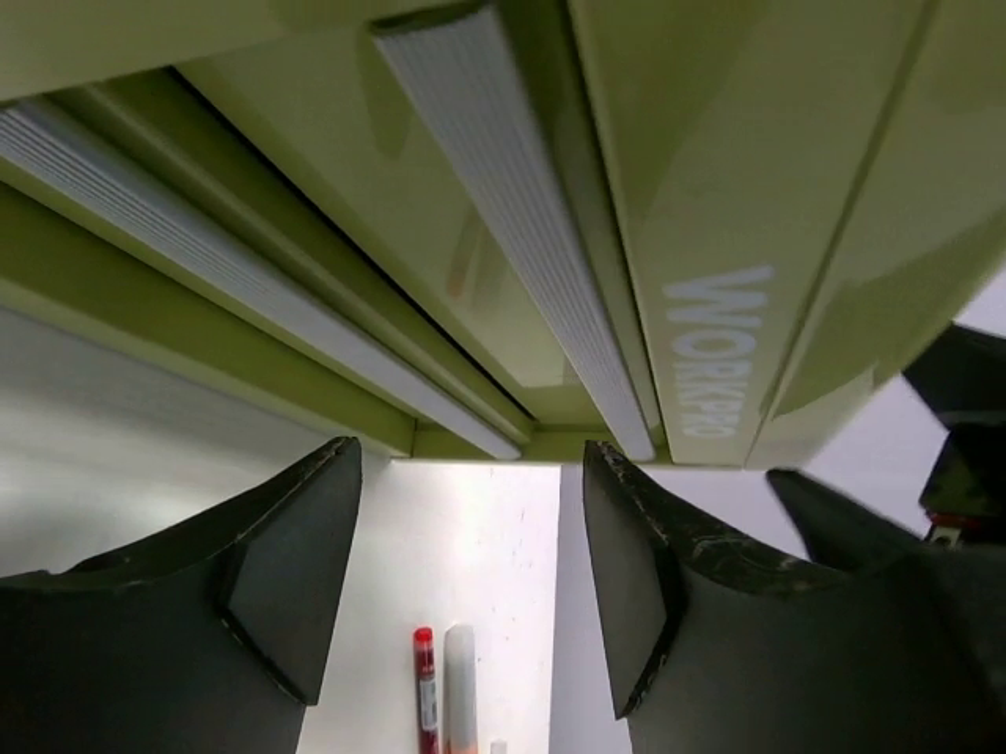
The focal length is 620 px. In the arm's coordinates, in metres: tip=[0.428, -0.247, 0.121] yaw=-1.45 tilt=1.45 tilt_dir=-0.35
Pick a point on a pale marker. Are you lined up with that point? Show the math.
Pale marker: pixel (459, 691)
Going straight down, the gripper lands at: (123, 459)
Gap right in the image ≈ 0.272 m
Gap up in the image ≈ -0.132 m
Image right, in the arm's axes = (cos(yaw), sin(yaw)) = (cos(-1.45), sin(-1.45)) = (0.121, -0.993)
Image up, in the arm's axes = (-sin(yaw), cos(yaw)) = (0.993, 0.121)
Move = gap right × image right + gap up × image up = 0.272 × (0.121, -0.993) + (-0.132) × (0.993, 0.121) = (-0.098, -0.286) m
Goal = tip + move = (0.428, -0.247) + (-0.098, -0.286) = (0.330, -0.533) m
Length of the move = √((-0.098)² + (-0.286)²) = 0.302 m
Lined up (within 0.02 m)? 0.302 ≥ 0.02, so no
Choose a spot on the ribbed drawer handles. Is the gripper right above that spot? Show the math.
Ribbed drawer handles: pixel (535, 236)
Going straight down, the gripper lands at: (123, 459)
Gap right in the image ≈ -0.054 m, after correcting for the viewing angle (in raw pixels, the point is right of the landing spot)
Gap up in the image ≈ 0.029 m
Image right, in the arm's axes = (cos(yaw), sin(yaw)) = (cos(-1.45), sin(-1.45)) = (0.121, -0.993)
Image up, in the arm's axes = (-sin(yaw), cos(yaw)) = (0.993, 0.121)
Move = gap right × image right + gap up × image up = -0.054 × (0.121, -0.993) + 0.029 × (0.993, 0.121) = (0.022, 0.057) m
Goal = tip + move = (0.428, -0.247) + (0.022, 0.057) = (0.450, -0.190) m
Length of the move = √(0.022² + 0.057²) = 0.061 m
Lined up (within 0.02 m)? 0.061 ≥ 0.02, so no
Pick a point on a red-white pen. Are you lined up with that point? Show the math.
Red-white pen: pixel (426, 691)
Going straight down, the gripper lands at: (123, 459)
Gap right in the image ≈ 0.218 m
Gap up in the image ≈ -0.118 m
Image right, in the arm's axes = (cos(yaw), sin(yaw)) = (cos(-1.45), sin(-1.45)) = (0.121, -0.993)
Image up, in the arm's axes = (-sin(yaw), cos(yaw)) = (0.993, 0.121)
Move = gap right × image right + gap up × image up = 0.218 × (0.121, -0.993) + (-0.118) × (0.993, 0.121) = (-0.091, -0.231) m
Goal = tip + move = (0.428, -0.247) + (-0.091, -0.231) = (0.337, -0.478) m
Length of the move = √((-0.091)² + (-0.231)²) = 0.248 m
Lined up (within 0.02 m)? 0.248 ≥ 0.02, so no
